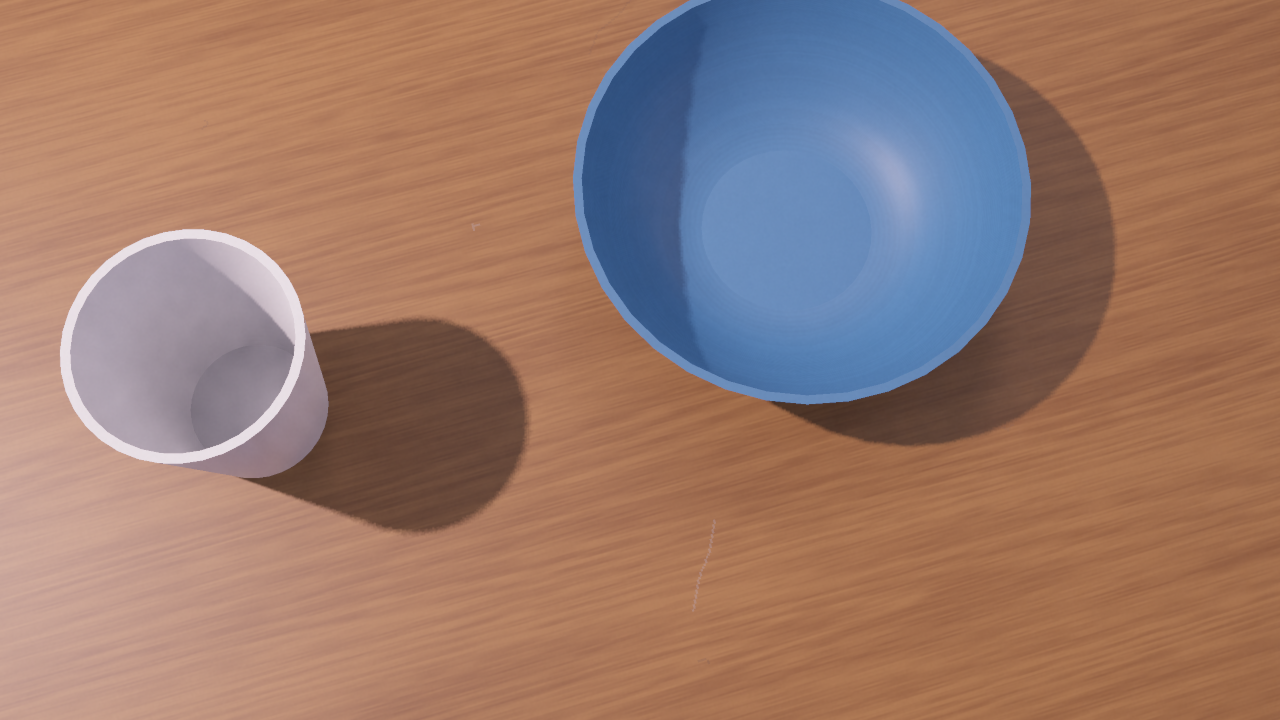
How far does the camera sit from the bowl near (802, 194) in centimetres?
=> 51.3cm
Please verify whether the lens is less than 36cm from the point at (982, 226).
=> No
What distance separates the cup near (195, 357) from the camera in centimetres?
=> 48.2cm
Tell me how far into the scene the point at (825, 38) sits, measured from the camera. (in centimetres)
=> 50.1cm
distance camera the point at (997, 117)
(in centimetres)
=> 47.5cm
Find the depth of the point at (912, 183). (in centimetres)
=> 50.7cm
